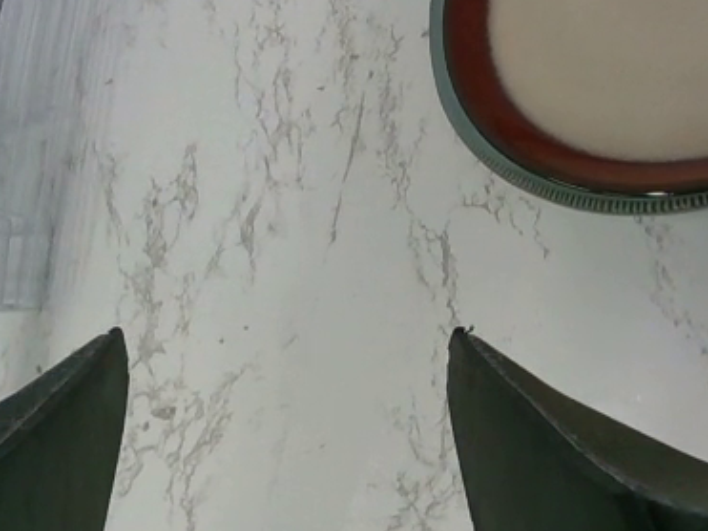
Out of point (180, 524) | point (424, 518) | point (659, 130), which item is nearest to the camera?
point (659, 130)

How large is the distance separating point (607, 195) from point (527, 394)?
7.09 inches

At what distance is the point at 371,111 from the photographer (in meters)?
0.416

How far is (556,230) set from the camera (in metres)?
0.334

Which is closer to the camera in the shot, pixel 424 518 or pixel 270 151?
pixel 424 518

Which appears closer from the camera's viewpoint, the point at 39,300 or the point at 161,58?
the point at 161,58

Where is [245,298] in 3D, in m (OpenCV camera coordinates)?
(-0.067, 0.020, 0.456)

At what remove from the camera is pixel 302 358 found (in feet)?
1.371

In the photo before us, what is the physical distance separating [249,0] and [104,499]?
443 millimetres

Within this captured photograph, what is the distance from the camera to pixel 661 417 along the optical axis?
293 mm

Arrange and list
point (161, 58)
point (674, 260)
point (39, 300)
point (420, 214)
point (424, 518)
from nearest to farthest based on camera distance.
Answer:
1. point (674, 260)
2. point (424, 518)
3. point (420, 214)
4. point (161, 58)
5. point (39, 300)

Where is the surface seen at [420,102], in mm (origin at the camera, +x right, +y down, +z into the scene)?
(35, -86, 394)

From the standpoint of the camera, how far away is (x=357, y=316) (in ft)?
1.304

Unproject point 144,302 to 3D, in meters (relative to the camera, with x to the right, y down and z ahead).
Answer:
(-0.150, 0.027, 0.525)

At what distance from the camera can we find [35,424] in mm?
95

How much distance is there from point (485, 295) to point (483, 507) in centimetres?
23.1

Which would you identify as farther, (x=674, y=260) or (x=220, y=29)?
(x=220, y=29)

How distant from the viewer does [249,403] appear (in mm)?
439

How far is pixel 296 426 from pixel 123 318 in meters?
0.196

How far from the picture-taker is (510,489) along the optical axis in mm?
109

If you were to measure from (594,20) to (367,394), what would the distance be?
0.667 feet

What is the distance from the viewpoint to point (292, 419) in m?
0.414
